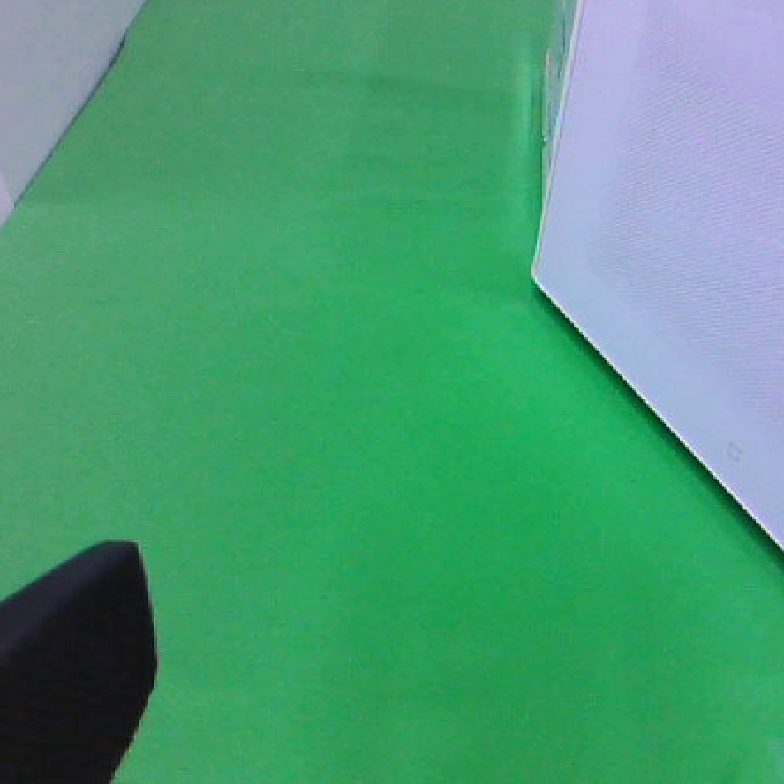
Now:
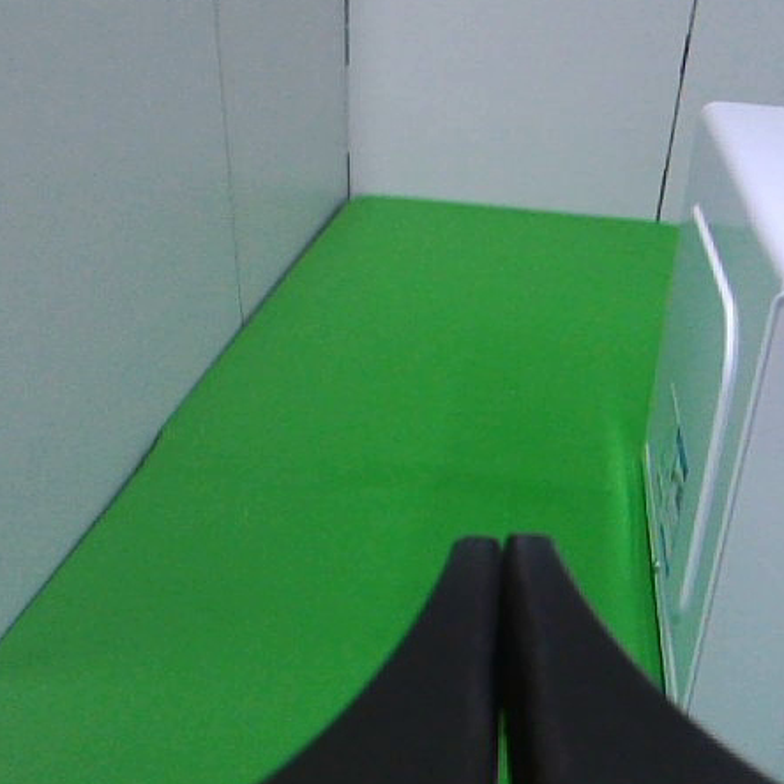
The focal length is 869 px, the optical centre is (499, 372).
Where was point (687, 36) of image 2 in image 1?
out of view
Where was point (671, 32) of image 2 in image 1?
out of view
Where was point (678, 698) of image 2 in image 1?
[545, 197]
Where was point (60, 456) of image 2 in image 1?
[54, 35]
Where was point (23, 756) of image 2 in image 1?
[73, 250]
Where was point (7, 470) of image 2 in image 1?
[18, 37]
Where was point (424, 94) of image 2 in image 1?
out of view
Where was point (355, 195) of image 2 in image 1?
out of view
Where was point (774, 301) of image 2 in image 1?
out of view
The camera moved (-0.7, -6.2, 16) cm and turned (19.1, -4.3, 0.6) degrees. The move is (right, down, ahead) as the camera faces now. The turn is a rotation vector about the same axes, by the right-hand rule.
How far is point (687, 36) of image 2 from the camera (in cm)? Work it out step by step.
Same point in image 1: out of view, so can't triangulate
Depth by eye ≈ 91.8 cm
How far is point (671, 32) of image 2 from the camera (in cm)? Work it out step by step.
Same point in image 1: out of view, so can't triangulate
Depth by eye ≈ 91.6 cm
